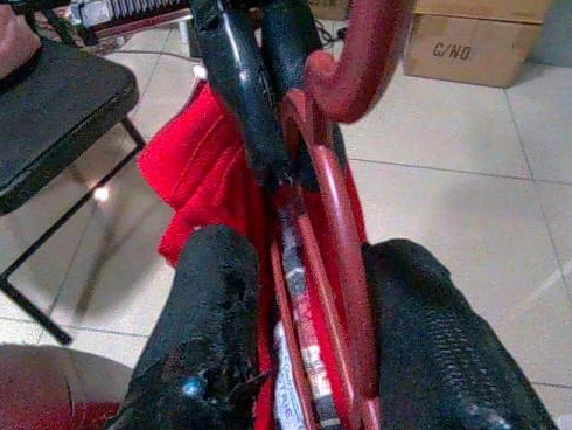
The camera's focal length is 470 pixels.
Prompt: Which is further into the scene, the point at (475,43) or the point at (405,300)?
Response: The point at (475,43).

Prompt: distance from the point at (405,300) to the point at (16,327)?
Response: 106.4 centimetres.

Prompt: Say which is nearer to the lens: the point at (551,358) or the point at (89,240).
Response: The point at (551,358).

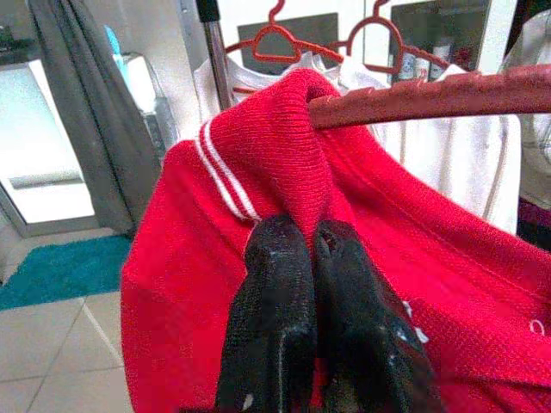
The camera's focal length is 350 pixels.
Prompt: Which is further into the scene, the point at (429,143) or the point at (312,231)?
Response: The point at (429,143).

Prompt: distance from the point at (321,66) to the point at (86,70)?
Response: 83.4 centimetres.

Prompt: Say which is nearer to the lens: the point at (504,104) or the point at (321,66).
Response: The point at (504,104).

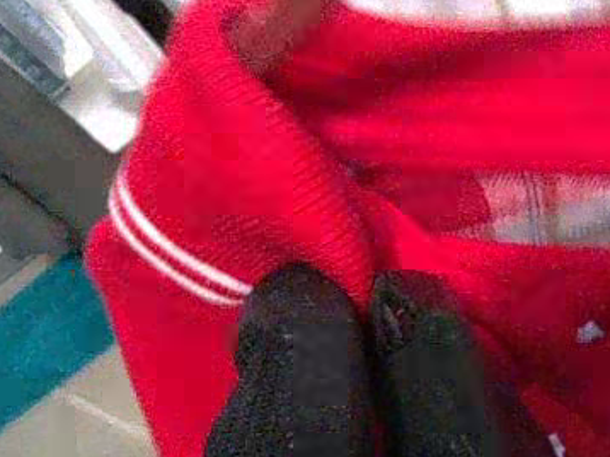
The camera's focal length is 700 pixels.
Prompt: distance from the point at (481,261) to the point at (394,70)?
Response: 3.2 centimetres.

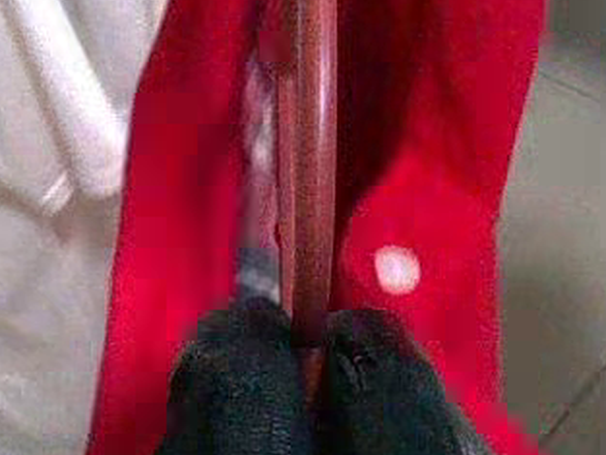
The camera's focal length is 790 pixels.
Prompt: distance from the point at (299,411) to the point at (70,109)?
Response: 37.7 centimetres.

